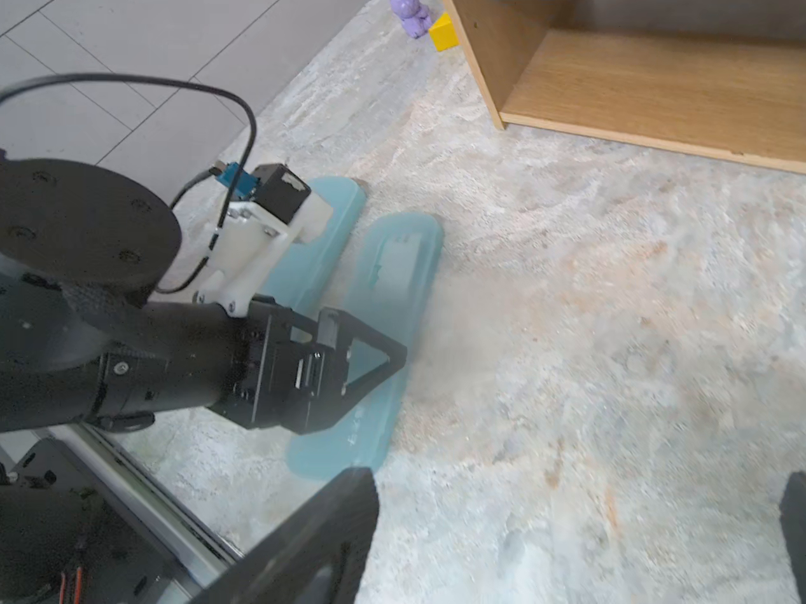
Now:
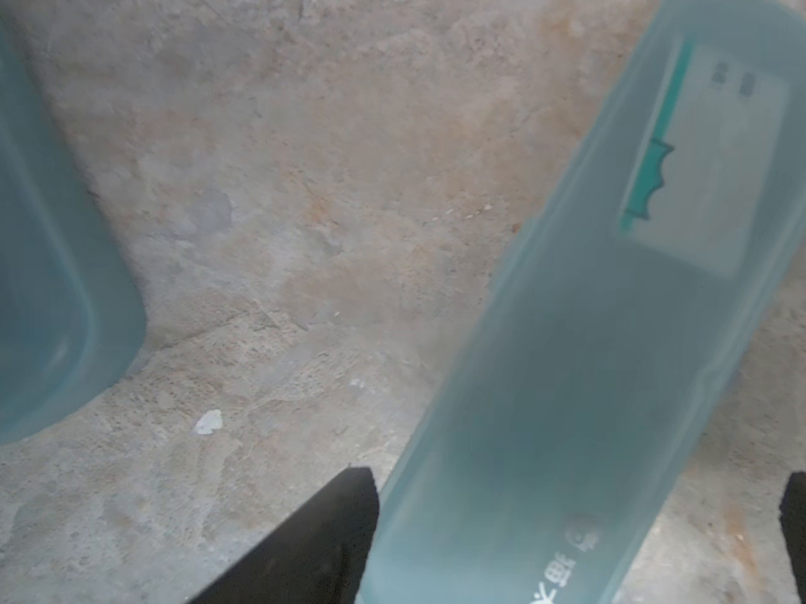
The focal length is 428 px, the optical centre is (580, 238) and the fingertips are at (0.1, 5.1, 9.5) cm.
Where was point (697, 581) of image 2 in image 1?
[585, 527]
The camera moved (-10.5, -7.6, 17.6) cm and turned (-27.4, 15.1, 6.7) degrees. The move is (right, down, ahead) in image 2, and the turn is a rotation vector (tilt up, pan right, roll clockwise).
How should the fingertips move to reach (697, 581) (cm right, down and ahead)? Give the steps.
Same point in image 1: (585, 527)
Lens distortion: small
With the camera's turn undone = (585, 527) rotated by (27.4, -15.1, -6.7) degrees = (495, 294)
Parallax in y = 294 - 581 = -287 px
Pixels from centre = 294 - 238 = 56 px
Depth = (focal length * move down - pixels from centre * move ahead) / parallax = (428 * (-7.6) - 56 * 17.6) / (-287) = (-3252.8 - 985.6) / (-287) = -4238.4 / (-287) = 14.8 cm
Right of the camera ~ 4.1 cm
Down from the camera ~ 11.1 cm
From the fingertips = (right, down, depth) - fingertips = (4.1, 11.1, 14.8) - (0.1, 5.1, 9.5) = (4.0, 6.0, 5.3) cm
Would closing now pinch that exact spot? no
